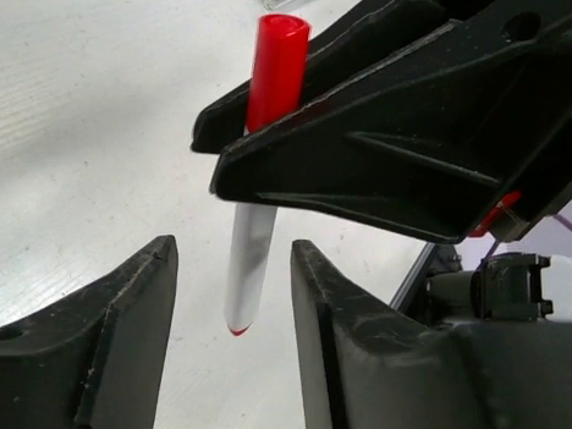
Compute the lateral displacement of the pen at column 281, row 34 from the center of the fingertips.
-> 1.2 cm right.
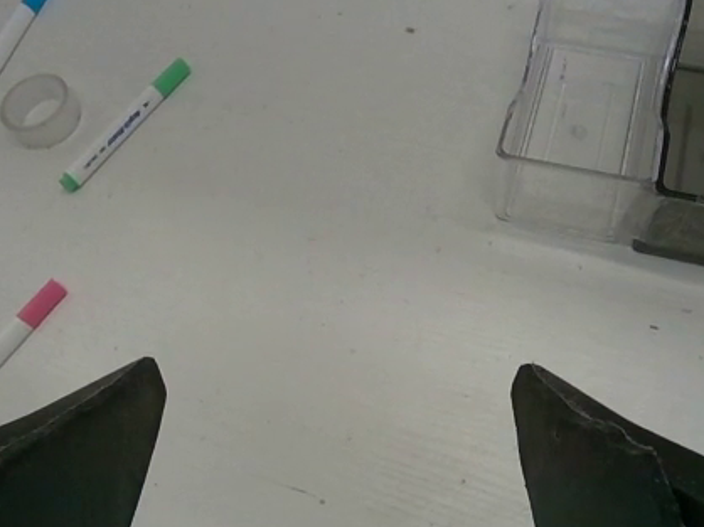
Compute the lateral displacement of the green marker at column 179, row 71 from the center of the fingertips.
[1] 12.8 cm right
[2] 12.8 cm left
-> [2] 12.8 cm left
